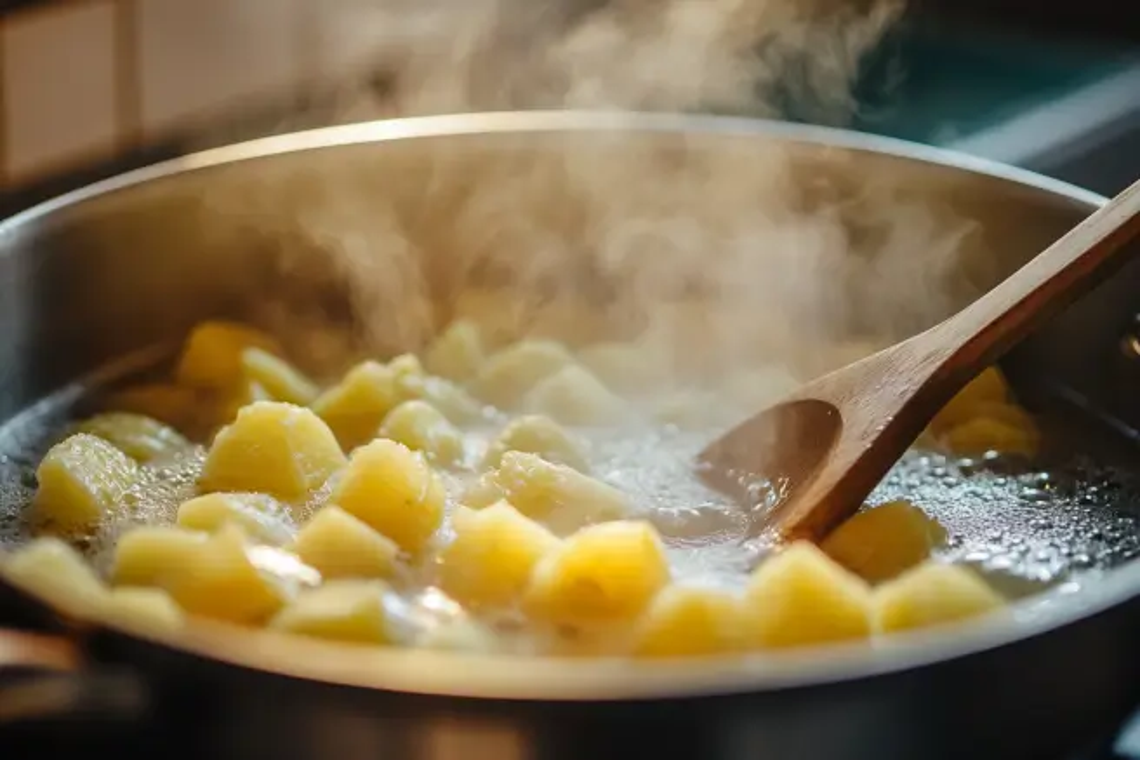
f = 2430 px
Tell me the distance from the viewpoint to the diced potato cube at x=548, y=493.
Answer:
60.7 cm
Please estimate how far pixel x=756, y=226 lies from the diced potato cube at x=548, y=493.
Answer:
17.4 cm
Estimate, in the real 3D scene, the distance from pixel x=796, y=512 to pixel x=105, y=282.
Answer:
22.2 cm
